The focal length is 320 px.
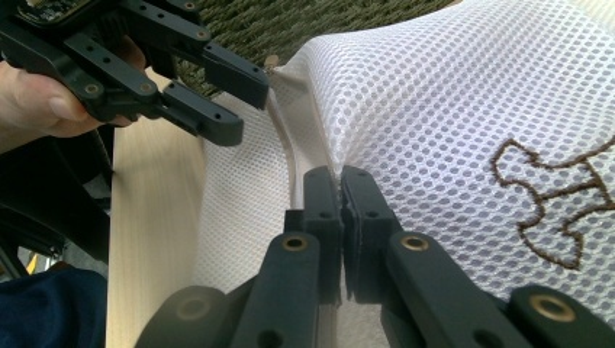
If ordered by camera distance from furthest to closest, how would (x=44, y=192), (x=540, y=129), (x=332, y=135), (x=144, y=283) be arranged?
(x=44, y=192), (x=144, y=283), (x=540, y=129), (x=332, y=135)

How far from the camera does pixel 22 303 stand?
0.284 m

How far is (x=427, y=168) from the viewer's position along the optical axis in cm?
15.8

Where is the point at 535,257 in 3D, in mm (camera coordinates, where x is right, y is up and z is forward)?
(95, -35, 130)

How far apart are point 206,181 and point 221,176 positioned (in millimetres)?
18

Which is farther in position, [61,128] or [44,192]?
[44,192]

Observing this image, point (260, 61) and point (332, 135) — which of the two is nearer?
point (332, 135)

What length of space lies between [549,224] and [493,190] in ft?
0.083

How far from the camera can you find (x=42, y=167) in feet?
1.268

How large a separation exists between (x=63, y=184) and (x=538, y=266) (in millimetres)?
512

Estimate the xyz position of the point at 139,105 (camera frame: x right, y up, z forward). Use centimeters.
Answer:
(-8.0, 3.3, 15.1)

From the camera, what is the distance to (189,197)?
0.275 m

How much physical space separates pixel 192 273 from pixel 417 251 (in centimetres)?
19.6

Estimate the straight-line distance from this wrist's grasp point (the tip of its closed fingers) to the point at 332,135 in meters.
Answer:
0.038

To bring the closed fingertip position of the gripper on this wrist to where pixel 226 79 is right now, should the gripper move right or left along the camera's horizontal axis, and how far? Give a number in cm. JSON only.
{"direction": "left", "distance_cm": 5.4}

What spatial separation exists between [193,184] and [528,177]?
24.8cm

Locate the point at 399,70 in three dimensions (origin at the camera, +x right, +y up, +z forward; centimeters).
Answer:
(5.0, 5.5, 16.9)

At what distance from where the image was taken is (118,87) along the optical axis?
0.148 metres

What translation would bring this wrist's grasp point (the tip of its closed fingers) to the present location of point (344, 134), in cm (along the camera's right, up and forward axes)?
(0.8, 2.4, 3.1)

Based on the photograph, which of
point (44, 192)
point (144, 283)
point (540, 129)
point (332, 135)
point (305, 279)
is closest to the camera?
point (305, 279)

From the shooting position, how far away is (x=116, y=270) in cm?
25.7

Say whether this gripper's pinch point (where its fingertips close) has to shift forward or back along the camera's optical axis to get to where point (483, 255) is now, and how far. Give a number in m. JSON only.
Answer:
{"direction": "forward", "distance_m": 0.021}

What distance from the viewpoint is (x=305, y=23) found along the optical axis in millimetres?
263

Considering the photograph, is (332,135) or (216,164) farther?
(216,164)

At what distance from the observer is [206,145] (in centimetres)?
29.9

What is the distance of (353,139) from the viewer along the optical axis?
147 millimetres

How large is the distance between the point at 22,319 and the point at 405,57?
14.64 inches
